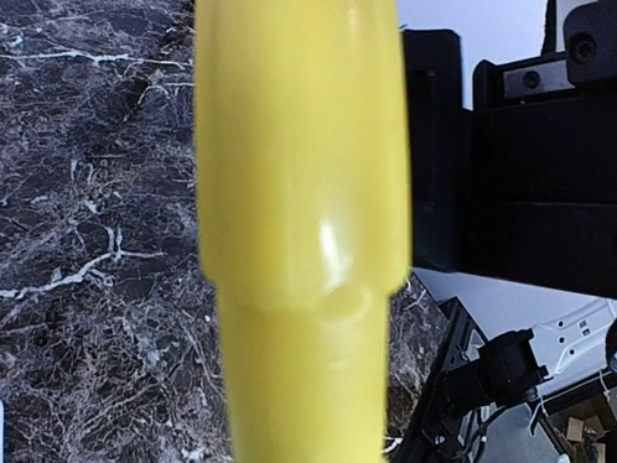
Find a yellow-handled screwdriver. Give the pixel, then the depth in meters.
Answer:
(299, 239), 0.041 meters

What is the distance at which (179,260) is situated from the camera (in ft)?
1.202

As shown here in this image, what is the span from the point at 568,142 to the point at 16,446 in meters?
0.306

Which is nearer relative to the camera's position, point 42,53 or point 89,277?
point 89,277

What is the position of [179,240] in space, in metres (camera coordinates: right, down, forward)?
(-0.118, 0.009, 0.378)

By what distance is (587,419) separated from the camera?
2766 millimetres

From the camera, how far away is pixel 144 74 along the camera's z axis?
46.5cm

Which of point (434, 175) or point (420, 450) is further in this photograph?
point (420, 450)

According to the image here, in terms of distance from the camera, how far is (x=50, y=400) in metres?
0.227

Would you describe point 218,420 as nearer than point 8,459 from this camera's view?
No

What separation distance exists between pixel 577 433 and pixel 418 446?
3.166 metres

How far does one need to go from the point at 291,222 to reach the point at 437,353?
1.955ft

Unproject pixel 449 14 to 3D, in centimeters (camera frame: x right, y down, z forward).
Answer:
(21.3, -32.7, 56.1)

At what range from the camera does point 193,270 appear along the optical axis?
0.372m

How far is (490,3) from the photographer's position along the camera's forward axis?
52.7 cm

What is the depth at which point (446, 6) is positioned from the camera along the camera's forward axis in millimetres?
558

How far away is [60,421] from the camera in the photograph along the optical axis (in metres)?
0.224

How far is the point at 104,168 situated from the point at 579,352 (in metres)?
0.521
